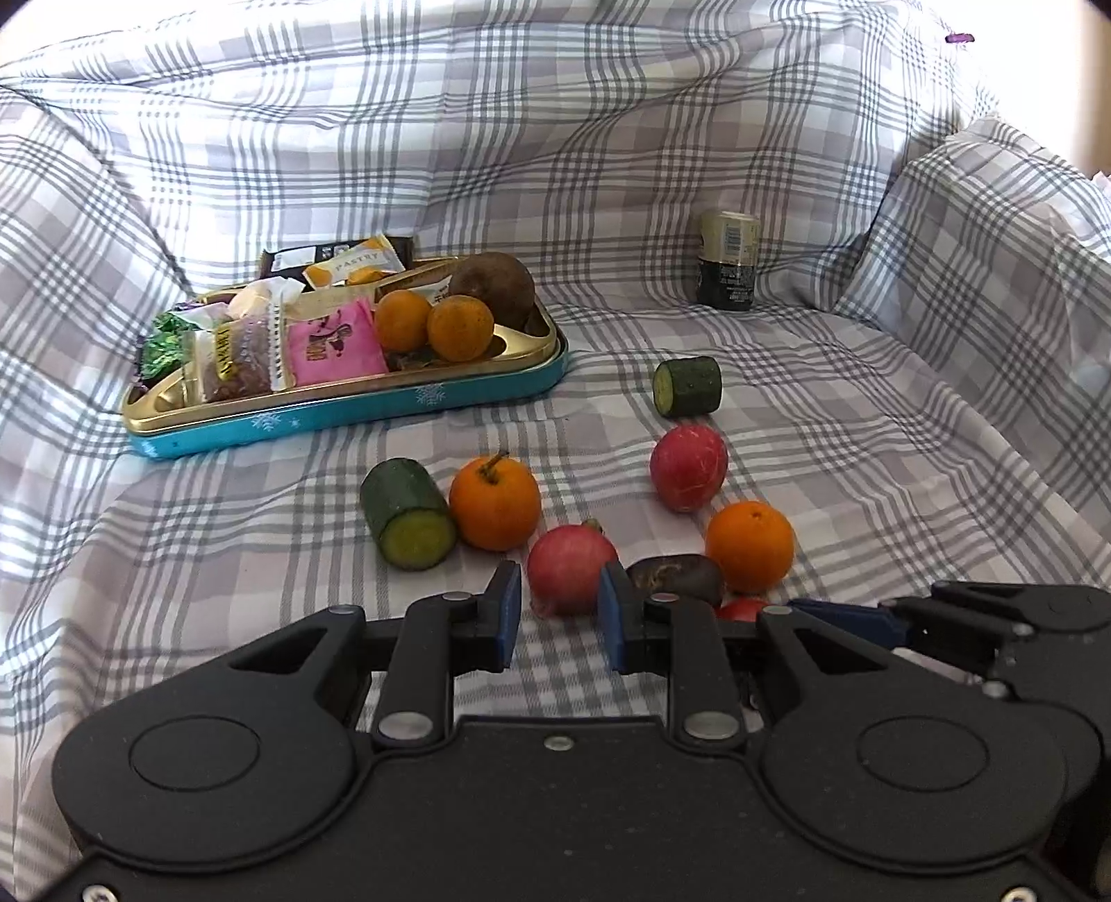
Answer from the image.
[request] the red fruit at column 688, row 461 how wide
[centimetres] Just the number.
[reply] 3.7
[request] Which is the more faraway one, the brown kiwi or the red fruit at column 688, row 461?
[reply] brown kiwi
